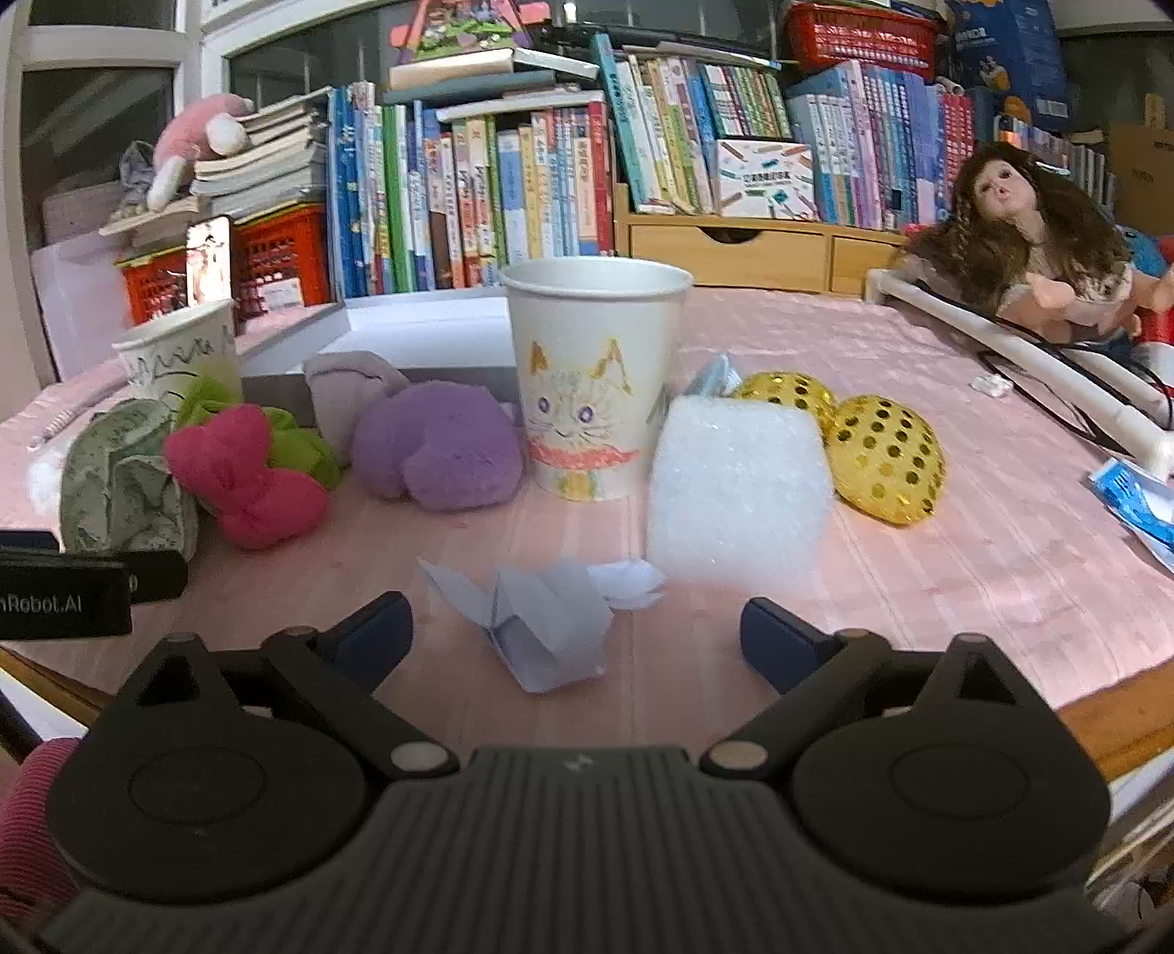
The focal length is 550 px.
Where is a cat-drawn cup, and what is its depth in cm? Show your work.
Pixel: (595, 382)
Edges: (517, 379), (671, 379)
Size in pixels = 671 − 517 = 154 px
True size ≈ 5.9 cm
Distance = focal length × true size ÷ size in pixels = 550 × 5.9 ÷ 154 = 21.1 cm
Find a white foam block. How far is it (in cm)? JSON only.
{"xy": [734, 492], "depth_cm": 15.4}
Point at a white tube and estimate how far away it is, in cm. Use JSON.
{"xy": [1028, 360], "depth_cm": 28.6}
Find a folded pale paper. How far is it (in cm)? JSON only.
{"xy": [544, 624], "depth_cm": 11.8}
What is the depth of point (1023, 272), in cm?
31.3
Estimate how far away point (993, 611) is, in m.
0.144
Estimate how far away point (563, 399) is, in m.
0.199
